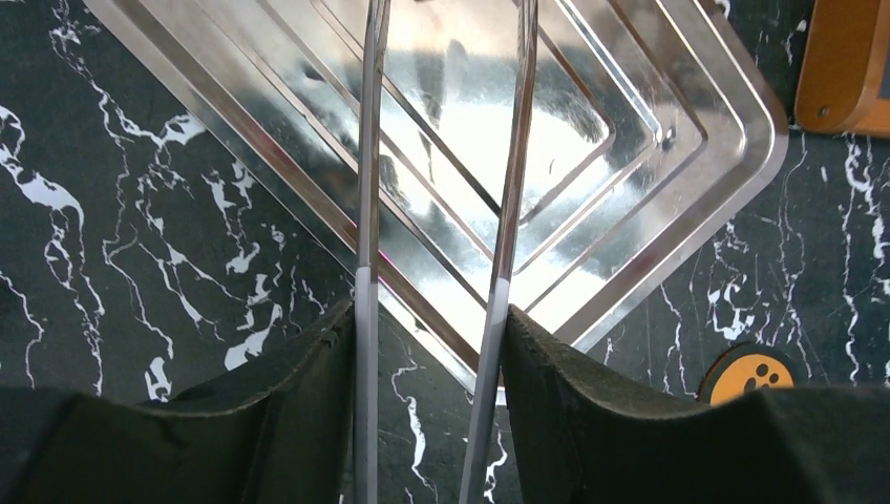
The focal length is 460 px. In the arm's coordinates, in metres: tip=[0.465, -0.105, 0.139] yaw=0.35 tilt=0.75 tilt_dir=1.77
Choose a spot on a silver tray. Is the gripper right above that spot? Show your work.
Silver tray: at (659, 141)
Going straight down, the gripper lands at: (402, 257)
Offset right in the image: about 0.158 m
Offset up in the image: about 0.071 m
Image right, in the arm's axes = (cos(yaw), sin(yaw)) = (cos(0.35), sin(0.35)) = (0.939, 0.343)
Image up, in the arm's axes = (-sin(yaw), cos(yaw)) = (-0.343, 0.939)
Move = offset right * image right + offset up * image up = 0.158 * (0.939, 0.343) + 0.071 * (-0.343, 0.939) = (0.124, 0.121) m
Goal = tip + move = (0.465, -0.105) + (0.124, 0.121) = (0.589, 0.016) m
Length of the move = sqrt(0.124^2 + 0.121^2) = 0.173 m
Lined up (within 0.02 m)? 0.173 >= 0.02, so no
